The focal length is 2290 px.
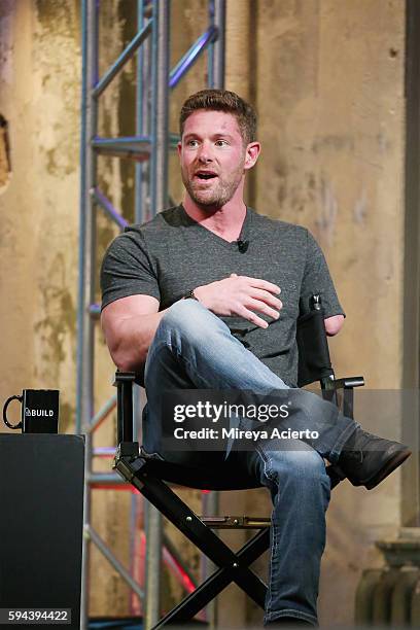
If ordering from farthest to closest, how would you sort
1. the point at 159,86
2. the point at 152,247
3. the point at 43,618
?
1. the point at 159,86
2. the point at 152,247
3. the point at 43,618

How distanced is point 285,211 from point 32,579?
453 cm

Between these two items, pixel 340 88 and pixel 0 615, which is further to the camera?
pixel 340 88

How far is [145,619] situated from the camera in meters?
8.24

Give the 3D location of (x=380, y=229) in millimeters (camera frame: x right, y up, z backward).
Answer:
(649, 328, -8734)

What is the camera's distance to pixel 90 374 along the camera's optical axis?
28.0 feet

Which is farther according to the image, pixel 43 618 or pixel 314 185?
pixel 314 185

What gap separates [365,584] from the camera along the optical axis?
8406mm

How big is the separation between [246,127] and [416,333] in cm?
309

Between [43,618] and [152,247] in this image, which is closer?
[43,618]

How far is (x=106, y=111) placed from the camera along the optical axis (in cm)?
927

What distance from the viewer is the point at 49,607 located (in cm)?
441

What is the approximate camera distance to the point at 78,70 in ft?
30.9

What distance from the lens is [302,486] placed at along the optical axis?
457 centimetres

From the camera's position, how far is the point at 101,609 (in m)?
9.23

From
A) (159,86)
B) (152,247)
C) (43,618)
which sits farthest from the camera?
(159,86)

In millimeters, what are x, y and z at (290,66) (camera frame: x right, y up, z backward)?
(314, 964, -8891)

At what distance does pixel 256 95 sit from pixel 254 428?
428 centimetres

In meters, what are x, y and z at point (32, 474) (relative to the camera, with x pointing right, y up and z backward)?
(-0.35, -0.31, -4.50)

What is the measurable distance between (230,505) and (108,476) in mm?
547

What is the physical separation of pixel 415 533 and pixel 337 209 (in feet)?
4.24

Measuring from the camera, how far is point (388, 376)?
8648mm

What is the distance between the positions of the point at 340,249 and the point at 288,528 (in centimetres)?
431
